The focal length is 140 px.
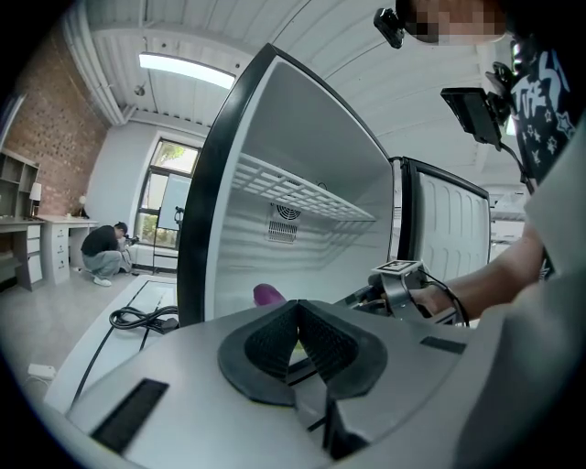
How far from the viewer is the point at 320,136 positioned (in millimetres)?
257

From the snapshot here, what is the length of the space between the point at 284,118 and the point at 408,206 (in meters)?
0.346

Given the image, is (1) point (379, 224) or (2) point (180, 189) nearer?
(1) point (379, 224)

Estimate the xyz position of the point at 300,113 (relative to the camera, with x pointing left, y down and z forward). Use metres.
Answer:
(-0.011, -0.218, 0.202)

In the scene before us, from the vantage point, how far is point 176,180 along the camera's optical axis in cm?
179.8

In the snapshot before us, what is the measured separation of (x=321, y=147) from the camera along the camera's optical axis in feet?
0.961

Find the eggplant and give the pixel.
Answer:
(268, 292)

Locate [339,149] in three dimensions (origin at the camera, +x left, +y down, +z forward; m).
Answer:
(-0.107, -0.202, 0.294)

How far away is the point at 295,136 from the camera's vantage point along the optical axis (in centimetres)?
26.2

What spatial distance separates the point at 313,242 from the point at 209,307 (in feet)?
1.216

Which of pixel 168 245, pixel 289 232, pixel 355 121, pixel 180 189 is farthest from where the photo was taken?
pixel 168 245

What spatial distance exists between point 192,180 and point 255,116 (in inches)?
8.04

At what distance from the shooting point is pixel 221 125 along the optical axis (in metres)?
0.090

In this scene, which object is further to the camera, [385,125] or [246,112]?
[385,125]

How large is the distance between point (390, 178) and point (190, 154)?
3.616 metres

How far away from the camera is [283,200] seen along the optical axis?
11.92 inches

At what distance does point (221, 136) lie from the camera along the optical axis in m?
0.091

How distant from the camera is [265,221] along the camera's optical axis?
1.118ft
